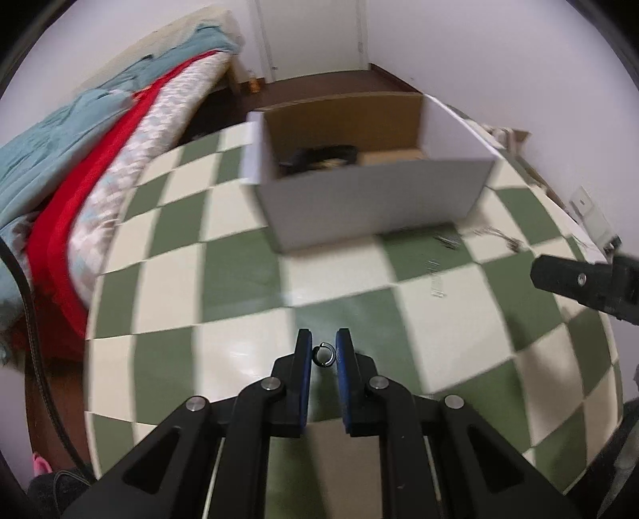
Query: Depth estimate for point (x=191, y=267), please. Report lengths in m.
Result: Roughly 0.199 meters
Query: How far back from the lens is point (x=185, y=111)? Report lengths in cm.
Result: Roughly 54.8 centimeters
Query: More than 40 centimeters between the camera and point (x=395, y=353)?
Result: No
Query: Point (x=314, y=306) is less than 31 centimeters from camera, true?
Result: Yes
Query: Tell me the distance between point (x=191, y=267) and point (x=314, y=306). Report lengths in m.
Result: Roughly 0.119 meters
